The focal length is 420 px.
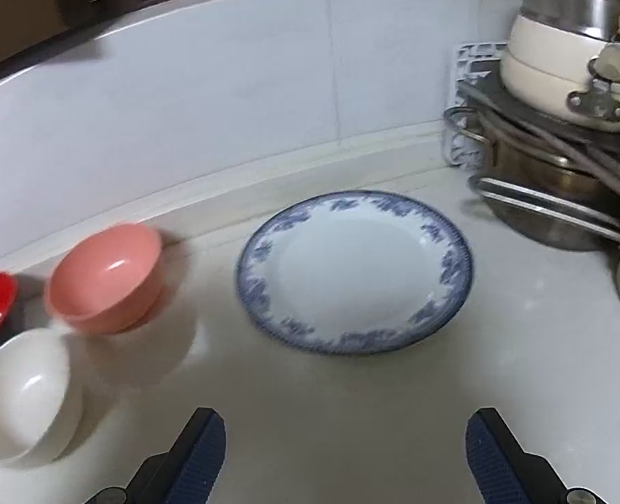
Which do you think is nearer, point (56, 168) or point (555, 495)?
point (555, 495)

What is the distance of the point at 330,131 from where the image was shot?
0.45 meters

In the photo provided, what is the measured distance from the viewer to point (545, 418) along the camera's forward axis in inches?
9.91

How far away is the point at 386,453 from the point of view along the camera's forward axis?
25.6 centimetres

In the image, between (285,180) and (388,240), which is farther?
(285,180)

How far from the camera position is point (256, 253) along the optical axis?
0.41 m

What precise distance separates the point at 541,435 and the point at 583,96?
0.27 metres

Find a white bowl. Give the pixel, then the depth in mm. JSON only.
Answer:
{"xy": [30, 393], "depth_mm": 313}

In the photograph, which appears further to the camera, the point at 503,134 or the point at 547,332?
the point at 503,134

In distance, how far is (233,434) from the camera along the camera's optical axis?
281 mm

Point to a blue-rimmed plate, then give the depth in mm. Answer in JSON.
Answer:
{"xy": [355, 273], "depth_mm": 387}

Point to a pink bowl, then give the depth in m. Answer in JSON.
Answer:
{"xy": [107, 279], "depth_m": 0.403}

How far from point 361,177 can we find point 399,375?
25.5 cm

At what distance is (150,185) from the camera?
0.42 m

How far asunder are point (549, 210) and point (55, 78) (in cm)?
46.0

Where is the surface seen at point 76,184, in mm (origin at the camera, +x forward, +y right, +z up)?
(393, -244, 75)

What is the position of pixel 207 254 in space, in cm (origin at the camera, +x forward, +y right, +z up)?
(43.6, -10.8, -0.1)

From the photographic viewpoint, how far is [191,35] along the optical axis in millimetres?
345

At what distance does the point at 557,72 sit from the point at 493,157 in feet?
0.38

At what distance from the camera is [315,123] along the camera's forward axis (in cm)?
44.2
